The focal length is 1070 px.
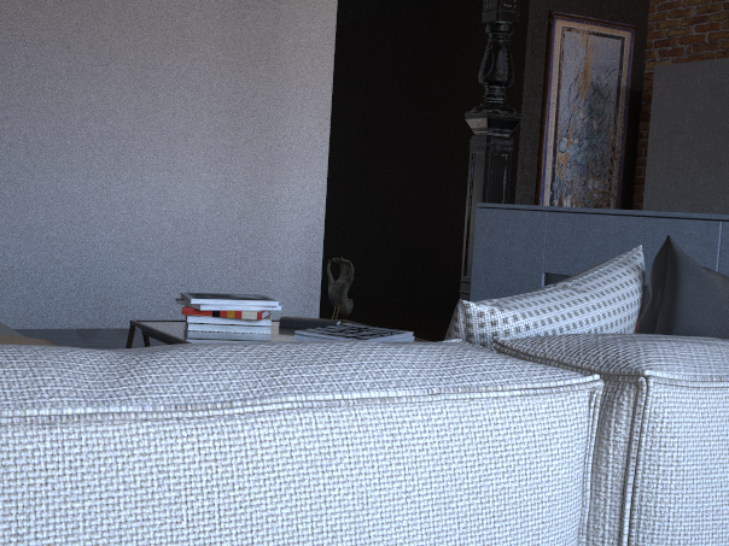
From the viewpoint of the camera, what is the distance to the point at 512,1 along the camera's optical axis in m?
5.02

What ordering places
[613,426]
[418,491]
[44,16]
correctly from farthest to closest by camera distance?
[44,16], [613,426], [418,491]

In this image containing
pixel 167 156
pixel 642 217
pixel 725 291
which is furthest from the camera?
pixel 167 156

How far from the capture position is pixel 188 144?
6304mm

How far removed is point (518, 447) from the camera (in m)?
1.04

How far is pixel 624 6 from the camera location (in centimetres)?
791

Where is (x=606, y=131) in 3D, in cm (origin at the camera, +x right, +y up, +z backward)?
(175, 102, -786)

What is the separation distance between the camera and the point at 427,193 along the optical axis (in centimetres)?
851

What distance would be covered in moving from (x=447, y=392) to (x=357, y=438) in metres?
0.11

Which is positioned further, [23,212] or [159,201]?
[159,201]

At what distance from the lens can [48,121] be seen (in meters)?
5.88

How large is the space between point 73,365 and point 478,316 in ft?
2.02

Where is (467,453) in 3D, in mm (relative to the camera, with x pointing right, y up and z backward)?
(97, -171, -1009)

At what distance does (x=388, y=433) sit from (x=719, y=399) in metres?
0.43

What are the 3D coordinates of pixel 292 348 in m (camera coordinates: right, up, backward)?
(-0.07, -0.07, -1.05)

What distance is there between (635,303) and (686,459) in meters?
0.50

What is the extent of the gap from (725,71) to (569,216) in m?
2.82

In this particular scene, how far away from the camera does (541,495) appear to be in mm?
1053

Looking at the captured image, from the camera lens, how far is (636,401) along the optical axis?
1.13m

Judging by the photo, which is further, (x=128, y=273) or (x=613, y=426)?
(x=128, y=273)

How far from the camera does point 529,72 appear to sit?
752 cm

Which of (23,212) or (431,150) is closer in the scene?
(23,212)

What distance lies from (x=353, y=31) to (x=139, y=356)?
8.90 meters
